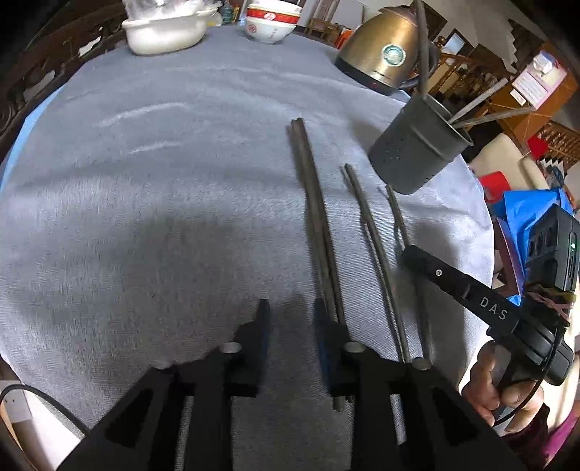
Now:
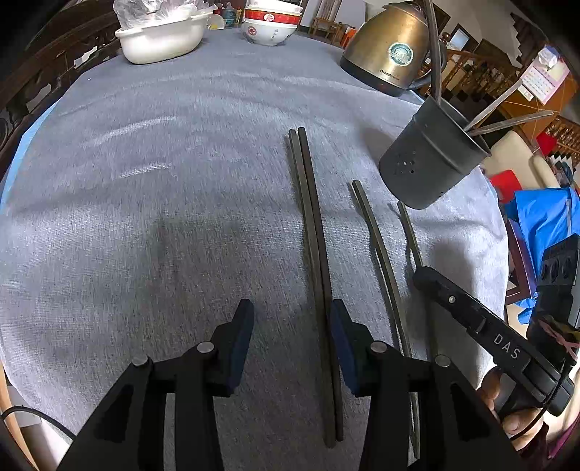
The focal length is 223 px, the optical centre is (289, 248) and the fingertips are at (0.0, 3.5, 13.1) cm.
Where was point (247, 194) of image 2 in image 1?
[251, 171]
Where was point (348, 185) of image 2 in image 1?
[341, 168]
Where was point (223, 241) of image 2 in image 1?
[227, 210]
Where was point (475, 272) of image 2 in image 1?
[461, 256]
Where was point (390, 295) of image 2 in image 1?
[380, 266]
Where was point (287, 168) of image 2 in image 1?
[287, 151]
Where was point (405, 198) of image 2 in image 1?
[393, 182]
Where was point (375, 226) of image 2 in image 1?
[365, 204]
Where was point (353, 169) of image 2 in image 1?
[346, 156]
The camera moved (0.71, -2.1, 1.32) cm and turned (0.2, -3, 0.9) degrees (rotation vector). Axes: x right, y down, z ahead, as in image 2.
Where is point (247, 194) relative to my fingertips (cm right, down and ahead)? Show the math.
Same point in image 1: (251, 171)
Lens distortion: too large to triangulate
Depth by eye: about 15.5 cm
Right of the camera: about -3.0 cm
Down from the camera: about -3.9 cm
Offset = (right, down, depth) - fingertips = (-3.0, -3.9, 15.5) - (0.0, 3.5, 13.1) = (-3.0, -7.4, 2.4) cm
Between the fingers? no
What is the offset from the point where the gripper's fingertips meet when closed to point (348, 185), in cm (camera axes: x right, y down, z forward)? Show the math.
Same point in image 1: (341, 168)
Lens distortion: too large to triangulate
Depth by eye: about 18.5 cm
Right of the camera: about 5.2 cm
Down from the camera: about -5.6 cm
Offset = (right, down, depth) - fingertips = (5.2, -5.6, 18.5) - (0.0, 3.5, 13.1) = (5.2, -9.1, 5.4) cm
Between the fingers? no
